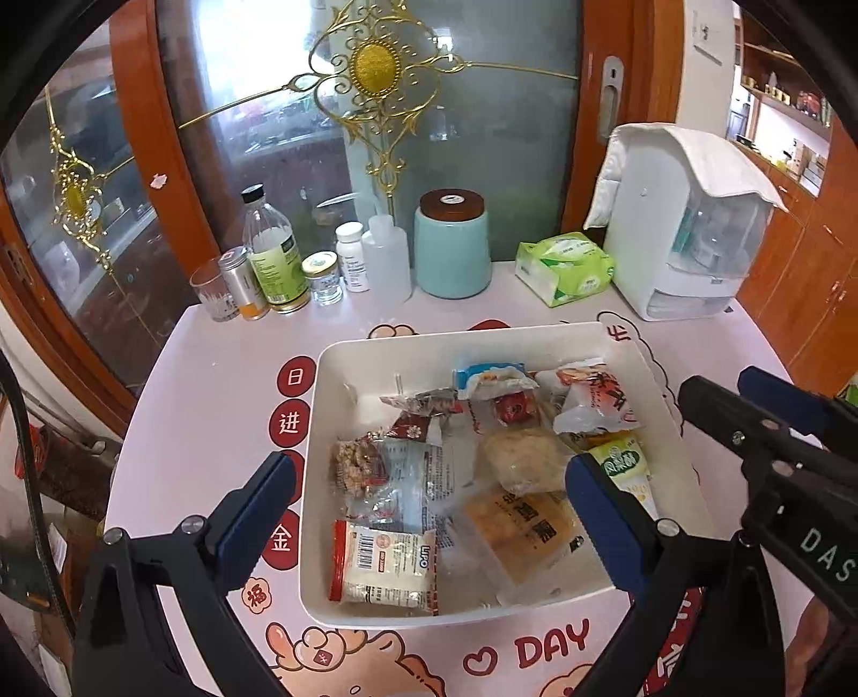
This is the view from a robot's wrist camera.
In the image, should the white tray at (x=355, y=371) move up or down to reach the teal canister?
Up

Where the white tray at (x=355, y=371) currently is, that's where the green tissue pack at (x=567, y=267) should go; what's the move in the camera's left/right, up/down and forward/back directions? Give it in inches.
Left 10.6 inches, down 5.6 inches, back 3.3 inches

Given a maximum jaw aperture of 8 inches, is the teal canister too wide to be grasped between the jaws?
Nope

